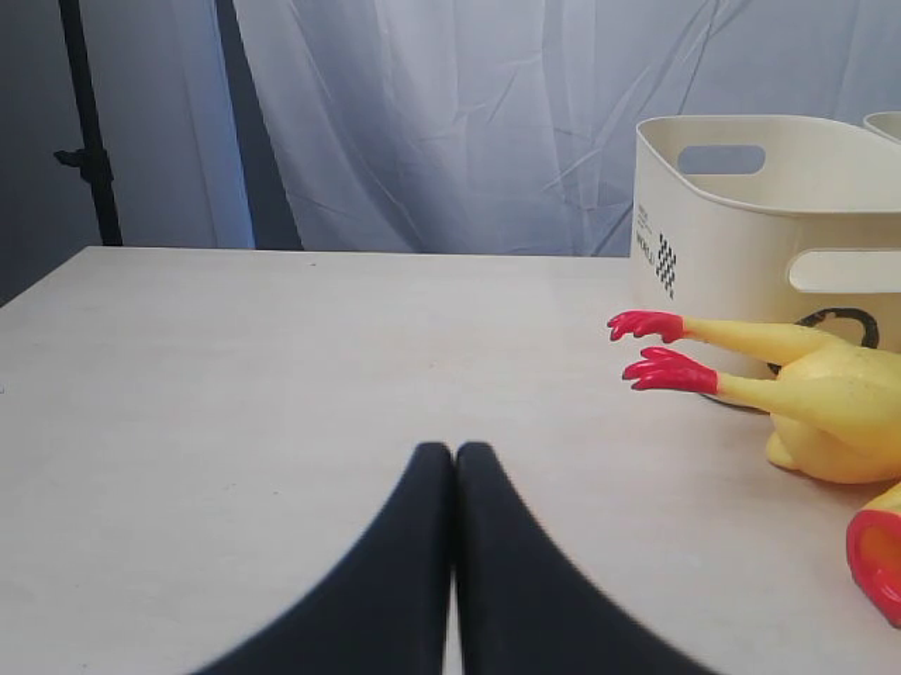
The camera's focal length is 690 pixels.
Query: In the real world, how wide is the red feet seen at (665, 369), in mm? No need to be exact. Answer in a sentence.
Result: I'd say 20 mm.
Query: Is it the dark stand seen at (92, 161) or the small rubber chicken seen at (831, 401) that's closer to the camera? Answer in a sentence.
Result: The small rubber chicken is in front.
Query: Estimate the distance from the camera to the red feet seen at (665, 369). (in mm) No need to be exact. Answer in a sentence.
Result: The camera is 354 mm from the red feet seen at (665, 369).
